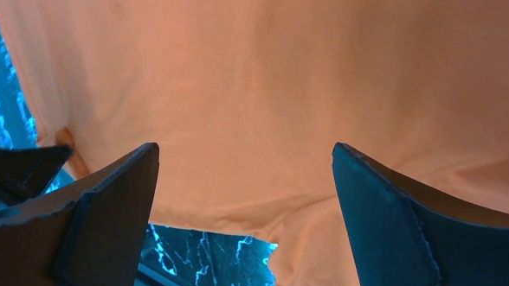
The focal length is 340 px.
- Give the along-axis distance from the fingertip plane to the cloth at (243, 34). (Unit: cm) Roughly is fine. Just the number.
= 10
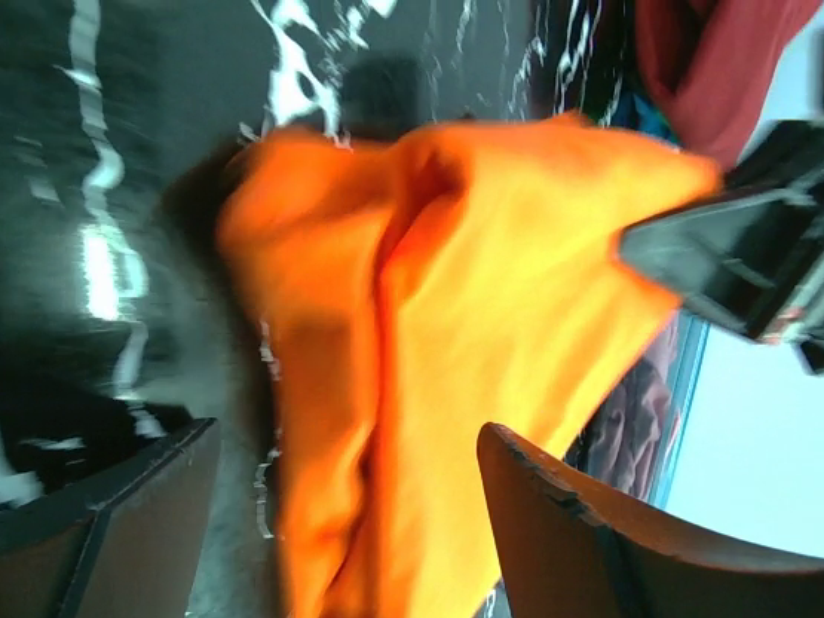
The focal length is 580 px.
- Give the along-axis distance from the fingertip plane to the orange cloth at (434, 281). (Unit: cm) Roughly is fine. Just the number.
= 4
